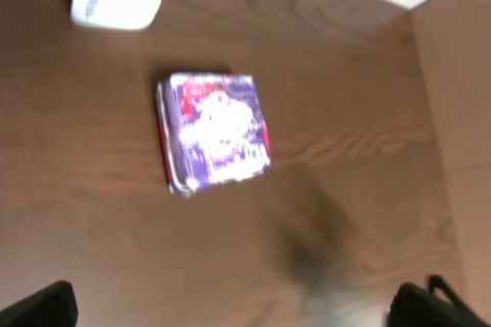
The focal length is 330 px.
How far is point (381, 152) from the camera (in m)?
0.665
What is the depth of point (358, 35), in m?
0.670
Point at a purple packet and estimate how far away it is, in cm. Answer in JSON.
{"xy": [214, 131], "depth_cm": 35.7}
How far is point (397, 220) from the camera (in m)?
0.668
